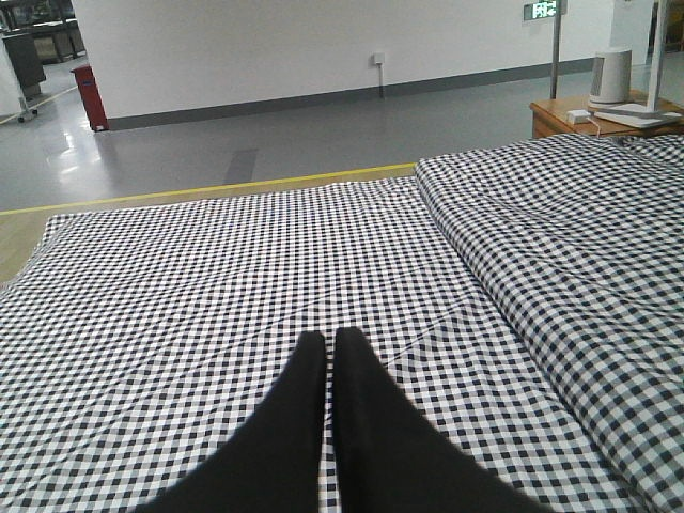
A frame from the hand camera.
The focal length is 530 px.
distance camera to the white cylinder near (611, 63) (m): 1.8
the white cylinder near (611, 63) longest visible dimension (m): 0.2
